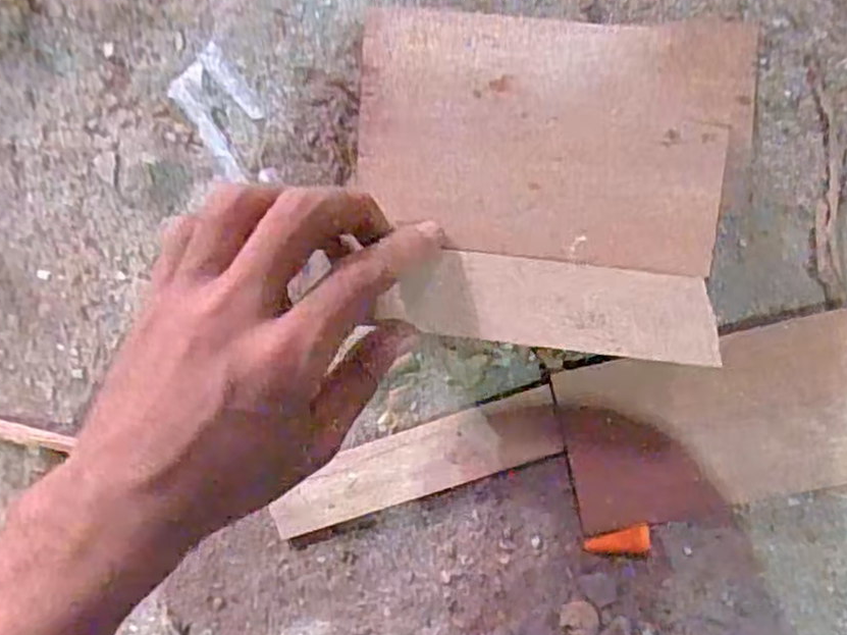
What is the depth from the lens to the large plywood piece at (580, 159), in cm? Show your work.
Edge pixels: (359, 116), (750, 139)
Physical span across the line of sight ≈ 15.4 cm
Span in pixels = sqrt((750 - 359)^2 + (139 - 116)^2) = 392 px
Focal length ≈ 750 px
Depth = focal length * physical span / span in pixels = 750 * 15.4 / 392 = 29.5 cm
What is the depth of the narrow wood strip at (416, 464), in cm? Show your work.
Edge pixels: (270, 510), (554, 417)
Physical span across the line of sight ≈ 15.8 cm
Span in pixels = sqrt((554 - 270)^2 + (510 - 417)^2) = 299 px
Depth = focal length * physical span / span in pixels = 750 * 15.8 / 299 = 39.6 cm
